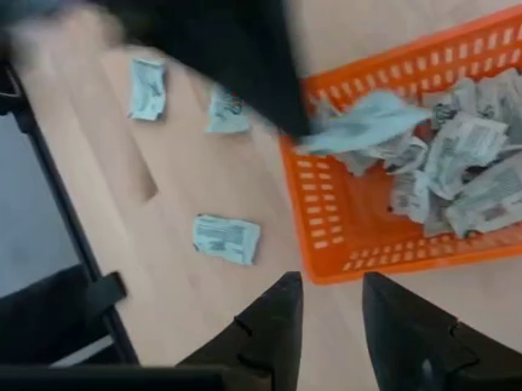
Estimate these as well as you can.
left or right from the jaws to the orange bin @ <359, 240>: Right.
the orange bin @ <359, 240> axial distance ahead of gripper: 15 centimeters.
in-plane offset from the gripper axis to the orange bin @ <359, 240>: 3 centimeters to the right and 5 centimeters down.
